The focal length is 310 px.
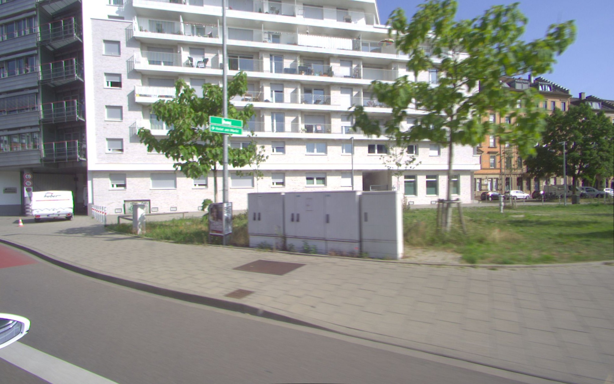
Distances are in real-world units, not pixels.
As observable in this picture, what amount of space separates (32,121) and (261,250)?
31826 millimetres

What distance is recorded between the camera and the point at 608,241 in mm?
8114

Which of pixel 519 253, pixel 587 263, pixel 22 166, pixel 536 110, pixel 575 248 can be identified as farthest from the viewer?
pixel 22 166

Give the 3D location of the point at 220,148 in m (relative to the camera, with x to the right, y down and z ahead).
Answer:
(-3.28, -1.80, 11.82)

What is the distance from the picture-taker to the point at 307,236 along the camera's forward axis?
7475mm

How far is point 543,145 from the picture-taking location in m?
6.88

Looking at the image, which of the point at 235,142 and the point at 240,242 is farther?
the point at 235,142

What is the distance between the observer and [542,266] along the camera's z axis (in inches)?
220

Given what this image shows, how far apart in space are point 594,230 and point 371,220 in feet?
27.6

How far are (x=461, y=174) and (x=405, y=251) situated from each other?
3324cm

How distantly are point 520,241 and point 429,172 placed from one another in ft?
95.5

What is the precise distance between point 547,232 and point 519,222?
13.9ft

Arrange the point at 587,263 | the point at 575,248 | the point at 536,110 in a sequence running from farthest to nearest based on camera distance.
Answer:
the point at 575,248
the point at 536,110
the point at 587,263

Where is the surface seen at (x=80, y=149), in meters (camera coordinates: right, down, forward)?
(-22.33, -4.60, 30.91)

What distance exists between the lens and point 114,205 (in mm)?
28344

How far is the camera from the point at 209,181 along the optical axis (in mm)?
30177

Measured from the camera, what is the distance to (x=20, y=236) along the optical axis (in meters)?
13.1

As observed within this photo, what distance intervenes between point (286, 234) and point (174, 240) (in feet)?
14.6

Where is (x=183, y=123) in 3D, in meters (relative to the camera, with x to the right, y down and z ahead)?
(-4.24, -2.45, 10.73)

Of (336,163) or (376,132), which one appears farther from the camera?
(336,163)

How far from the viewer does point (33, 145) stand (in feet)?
92.5

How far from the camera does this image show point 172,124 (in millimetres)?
11951

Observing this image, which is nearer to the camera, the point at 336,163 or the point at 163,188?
the point at 163,188
